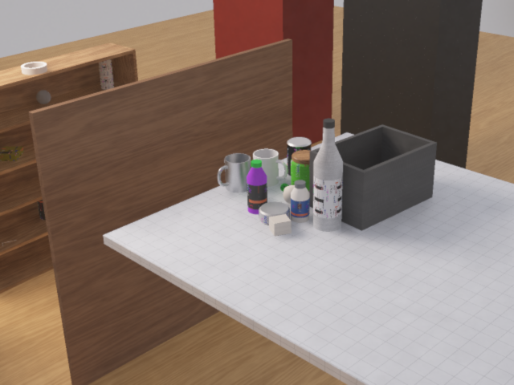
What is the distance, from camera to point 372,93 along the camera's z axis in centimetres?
362.5

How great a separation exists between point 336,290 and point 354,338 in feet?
0.619

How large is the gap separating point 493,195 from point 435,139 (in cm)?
129.1

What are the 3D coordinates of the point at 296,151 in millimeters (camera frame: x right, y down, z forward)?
(117, -119, 2288)

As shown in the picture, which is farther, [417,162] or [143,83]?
[143,83]

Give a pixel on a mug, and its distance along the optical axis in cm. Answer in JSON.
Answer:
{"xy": [271, 165], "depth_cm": 230.6}

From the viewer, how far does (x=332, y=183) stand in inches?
79.14

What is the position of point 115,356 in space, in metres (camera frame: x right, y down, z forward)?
(-0.479, 0.555, 2.627)

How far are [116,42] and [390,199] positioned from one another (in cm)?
496.9

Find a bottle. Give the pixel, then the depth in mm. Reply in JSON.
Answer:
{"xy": [299, 202], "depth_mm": 2093}

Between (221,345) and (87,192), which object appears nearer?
(87,192)

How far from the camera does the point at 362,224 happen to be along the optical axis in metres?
2.064

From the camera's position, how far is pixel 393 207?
2131mm

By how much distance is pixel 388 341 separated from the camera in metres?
1.629

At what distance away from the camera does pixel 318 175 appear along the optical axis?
2.012 m

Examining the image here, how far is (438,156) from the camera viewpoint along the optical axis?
357.3 cm

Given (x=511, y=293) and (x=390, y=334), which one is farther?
(x=511, y=293)

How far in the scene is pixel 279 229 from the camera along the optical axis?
2.049 meters

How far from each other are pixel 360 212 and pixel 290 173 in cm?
39.1
